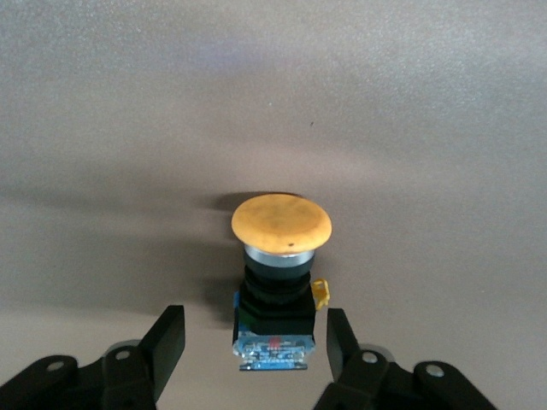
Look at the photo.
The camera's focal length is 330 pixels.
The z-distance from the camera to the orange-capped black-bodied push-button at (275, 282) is 13 cm.
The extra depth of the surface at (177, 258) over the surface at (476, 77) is 3 cm.
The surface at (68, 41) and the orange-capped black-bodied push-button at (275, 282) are 11 cm apart.
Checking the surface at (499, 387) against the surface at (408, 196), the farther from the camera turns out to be the surface at (499, 387).
